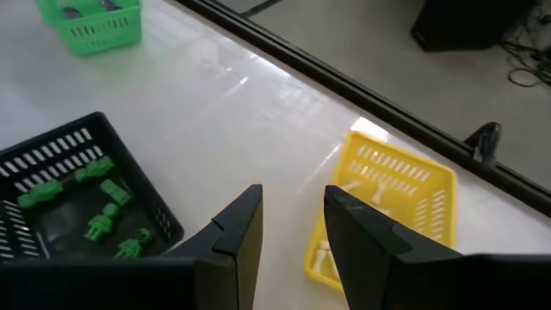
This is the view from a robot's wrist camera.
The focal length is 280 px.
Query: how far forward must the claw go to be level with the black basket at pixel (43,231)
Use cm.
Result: 10.9
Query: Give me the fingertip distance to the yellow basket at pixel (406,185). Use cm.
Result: 23.4
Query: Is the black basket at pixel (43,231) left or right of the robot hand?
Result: left
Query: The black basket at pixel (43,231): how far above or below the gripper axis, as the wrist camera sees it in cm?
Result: down 9.6
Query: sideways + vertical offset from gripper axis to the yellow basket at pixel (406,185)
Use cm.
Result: right 13.3, then down 8.4
